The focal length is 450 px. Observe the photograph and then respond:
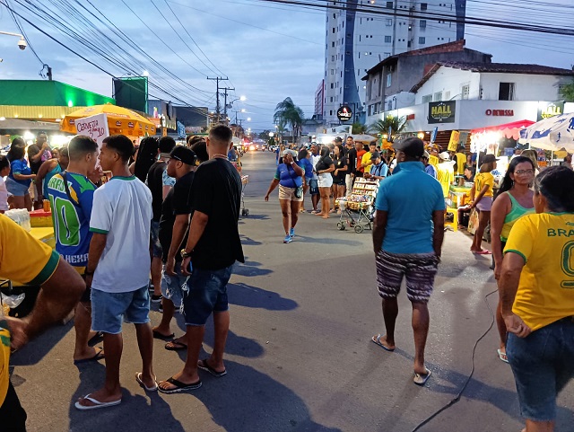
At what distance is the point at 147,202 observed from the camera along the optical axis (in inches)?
140

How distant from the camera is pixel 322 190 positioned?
12.5 metres

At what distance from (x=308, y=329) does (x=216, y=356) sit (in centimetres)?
132

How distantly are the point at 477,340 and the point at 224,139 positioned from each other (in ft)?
10.8

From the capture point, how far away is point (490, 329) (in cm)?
504

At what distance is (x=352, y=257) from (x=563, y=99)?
26488 millimetres

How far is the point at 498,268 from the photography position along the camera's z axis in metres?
4.15

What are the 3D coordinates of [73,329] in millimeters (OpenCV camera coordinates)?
(-2278, 1203, 4840)

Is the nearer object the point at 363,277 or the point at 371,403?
the point at 371,403

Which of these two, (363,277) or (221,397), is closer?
(221,397)

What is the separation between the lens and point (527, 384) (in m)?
2.51

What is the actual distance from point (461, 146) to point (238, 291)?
16758 millimetres

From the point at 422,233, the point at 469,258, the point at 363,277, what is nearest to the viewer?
the point at 422,233

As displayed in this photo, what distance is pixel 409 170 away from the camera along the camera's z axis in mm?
3969

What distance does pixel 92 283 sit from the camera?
337cm

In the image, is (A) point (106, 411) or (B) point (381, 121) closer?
(A) point (106, 411)

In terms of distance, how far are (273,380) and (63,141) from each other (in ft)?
64.2

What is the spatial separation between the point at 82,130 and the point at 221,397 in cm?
553

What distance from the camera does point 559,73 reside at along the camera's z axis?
1121 inches

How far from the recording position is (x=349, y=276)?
698cm

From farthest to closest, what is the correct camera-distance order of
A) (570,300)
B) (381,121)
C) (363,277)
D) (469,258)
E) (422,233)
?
(381,121)
(469,258)
(363,277)
(422,233)
(570,300)

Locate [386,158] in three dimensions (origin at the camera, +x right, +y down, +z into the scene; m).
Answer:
(3.43, -1.99, 15.73)

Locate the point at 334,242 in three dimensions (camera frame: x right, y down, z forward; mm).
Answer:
(979, 549, 9273)
